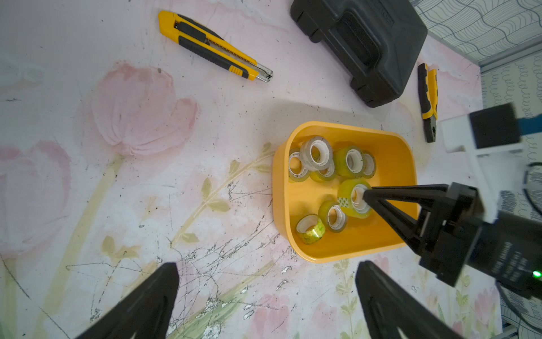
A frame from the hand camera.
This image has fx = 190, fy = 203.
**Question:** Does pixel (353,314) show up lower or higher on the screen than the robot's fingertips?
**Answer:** Lower.

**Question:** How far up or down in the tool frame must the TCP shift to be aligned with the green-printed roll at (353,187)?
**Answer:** 7.4 centimeters down.

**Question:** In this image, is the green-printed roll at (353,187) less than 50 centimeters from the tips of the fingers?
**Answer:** Yes.

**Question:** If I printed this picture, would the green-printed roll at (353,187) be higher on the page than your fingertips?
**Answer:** Yes.

